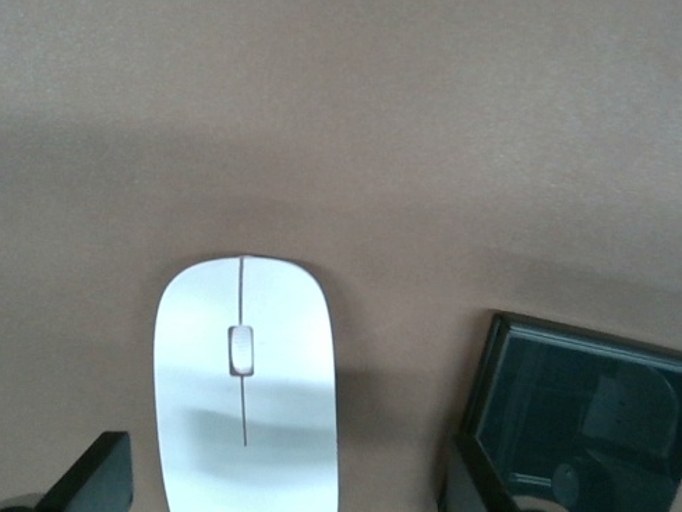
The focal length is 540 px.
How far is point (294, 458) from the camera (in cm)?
16.3
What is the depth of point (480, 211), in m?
0.173
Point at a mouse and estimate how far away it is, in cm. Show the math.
Position in the image: (246, 422)
Endpoints: (157, 413), (335, 406)
Span in pixels = sqrt((335 - 157)^2 + (413 - 406)^2) = 178 px
Physical span: about 5.4 cm
Distance from the camera = focal length * physical span / span in pixels = 540 * 5.4 / 178 = 16.4 cm
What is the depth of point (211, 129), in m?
0.170
